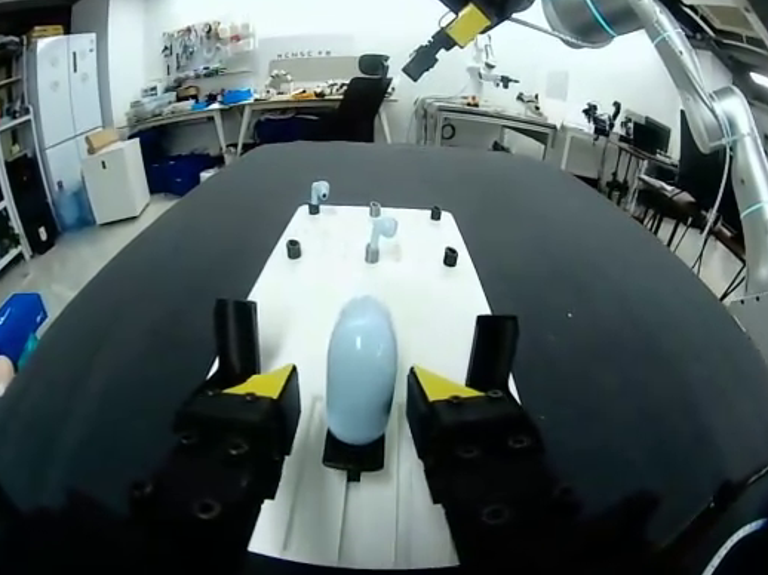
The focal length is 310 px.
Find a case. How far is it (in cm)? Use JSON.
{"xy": [362, 366], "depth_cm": 9.5}
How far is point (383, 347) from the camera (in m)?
0.10
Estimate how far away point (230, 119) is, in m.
2.67
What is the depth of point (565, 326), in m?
0.18
